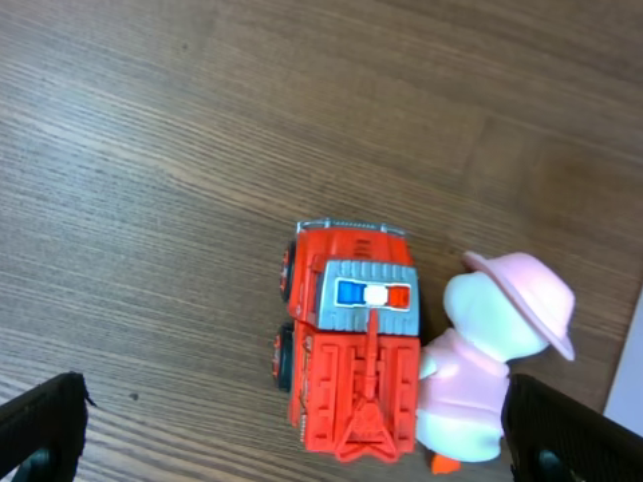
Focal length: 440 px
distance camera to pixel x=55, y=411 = 8.0 cm.
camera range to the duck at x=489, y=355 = 20.9 cm.
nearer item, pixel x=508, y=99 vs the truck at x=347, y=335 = The truck at x=347, y=335.
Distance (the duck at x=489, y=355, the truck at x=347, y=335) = 8.1 cm.
